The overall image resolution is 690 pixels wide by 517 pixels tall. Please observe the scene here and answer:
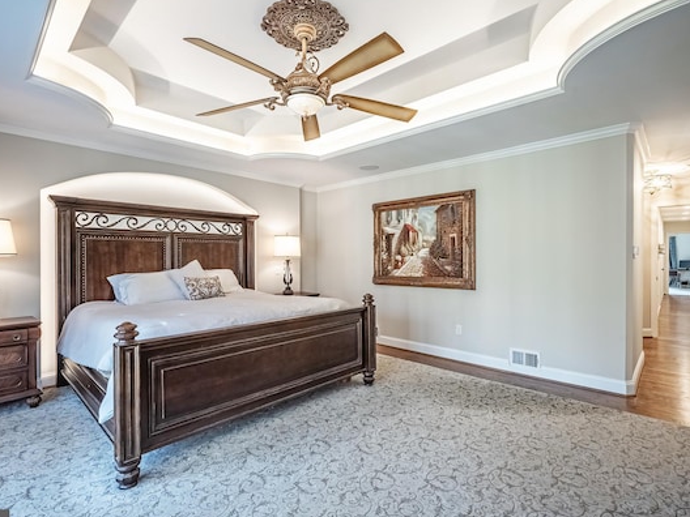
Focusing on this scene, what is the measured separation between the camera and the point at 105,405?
86.6 inches

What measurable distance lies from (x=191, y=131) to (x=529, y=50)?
3.43 m

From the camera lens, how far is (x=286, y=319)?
123 inches

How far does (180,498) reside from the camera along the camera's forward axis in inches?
78.8

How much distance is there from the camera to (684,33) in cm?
209

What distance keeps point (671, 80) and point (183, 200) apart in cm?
477

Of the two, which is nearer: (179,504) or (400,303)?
(179,504)

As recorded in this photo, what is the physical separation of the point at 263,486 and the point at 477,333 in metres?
3.20

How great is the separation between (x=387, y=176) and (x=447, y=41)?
2558 mm

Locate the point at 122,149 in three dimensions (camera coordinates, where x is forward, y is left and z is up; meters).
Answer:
(4.16, 2.48, 1.21)

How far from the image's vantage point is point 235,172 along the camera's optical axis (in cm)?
520

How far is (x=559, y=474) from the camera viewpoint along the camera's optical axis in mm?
2239

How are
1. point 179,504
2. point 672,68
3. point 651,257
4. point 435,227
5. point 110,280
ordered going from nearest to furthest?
point 179,504 → point 672,68 → point 110,280 → point 435,227 → point 651,257

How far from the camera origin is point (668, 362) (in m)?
4.65

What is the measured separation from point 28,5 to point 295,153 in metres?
2.98

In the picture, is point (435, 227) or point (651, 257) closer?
point (435, 227)

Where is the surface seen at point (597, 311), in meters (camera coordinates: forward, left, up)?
(3.69, -2.43, -0.51)

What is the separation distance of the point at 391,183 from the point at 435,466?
3837 millimetres

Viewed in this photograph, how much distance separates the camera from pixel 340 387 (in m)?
3.72

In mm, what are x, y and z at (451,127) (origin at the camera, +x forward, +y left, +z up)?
(3586, -997, 1236)

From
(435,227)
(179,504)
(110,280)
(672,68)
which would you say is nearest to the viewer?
(179,504)

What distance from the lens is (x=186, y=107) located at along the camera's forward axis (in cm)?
396

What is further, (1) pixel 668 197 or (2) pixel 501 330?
(1) pixel 668 197
